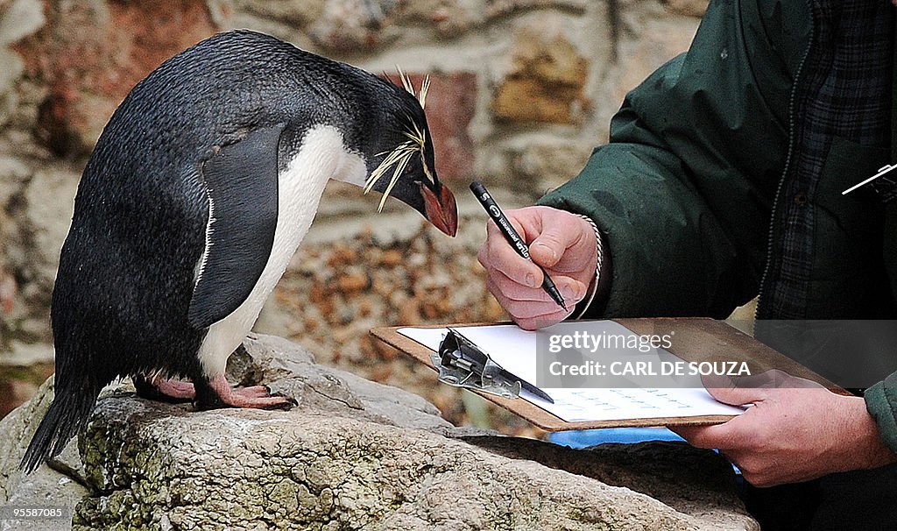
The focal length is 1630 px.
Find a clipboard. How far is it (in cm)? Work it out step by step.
Pixel: (685, 346)
Edge pixels: (373, 336), (847, 392)
Apparent size = sqrt((847 - 373)**2 + (392 - 336)**2) = 477 px
Real size ~ 38.6 cm
Depth = focal length * real size / apparent size = 1630 * 38.6 / 477 = 131.9 cm
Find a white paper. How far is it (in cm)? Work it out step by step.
Pixel: (575, 400)
Edge pixels: (399, 330), (743, 411)
Apparent size = sqrt((743 - 399)**2 + (411 - 330)**2) = 353 px
Real size ~ 27.2 cm
Depth = focal length * real size / apparent size = 1630 * 27.2 / 353 = 125.6 cm
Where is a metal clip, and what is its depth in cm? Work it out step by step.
Pixel: (477, 370)
Edge pixels: (439, 350), (553, 403)
Apparent size = sqrt((553 - 439)**2 + (403 - 350)**2) = 126 px
Real size ~ 9.7 cm
Depth = focal length * real size / apparent size = 1630 * 9.7 / 126 = 125.5 cm
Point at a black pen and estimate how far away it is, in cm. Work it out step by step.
Pixel: (514, 237)
Edge pixels: (472, 182), (566, 309)
Apparent size = sqrt((566 - 472)**2 + (309 - 182)**2) = 158 px
Real size ~ 13.5 cm
Depth = focal length * real size / apparent size = 1630 * 13.5 / 158 = 139.3 cm
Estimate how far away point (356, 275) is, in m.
2.007
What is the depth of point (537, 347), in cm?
134.9
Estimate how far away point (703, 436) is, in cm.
120.9
